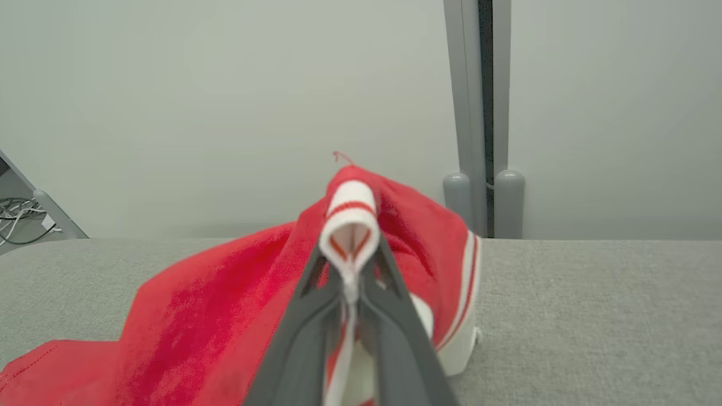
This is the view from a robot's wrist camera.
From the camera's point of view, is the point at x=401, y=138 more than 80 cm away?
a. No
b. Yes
a
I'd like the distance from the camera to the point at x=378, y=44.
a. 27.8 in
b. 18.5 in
b
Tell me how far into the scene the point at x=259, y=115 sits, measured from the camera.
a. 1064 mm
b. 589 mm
b
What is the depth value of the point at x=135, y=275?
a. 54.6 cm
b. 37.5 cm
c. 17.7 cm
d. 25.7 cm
b
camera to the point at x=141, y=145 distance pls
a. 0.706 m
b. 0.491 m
a
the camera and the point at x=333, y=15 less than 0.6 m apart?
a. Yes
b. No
a
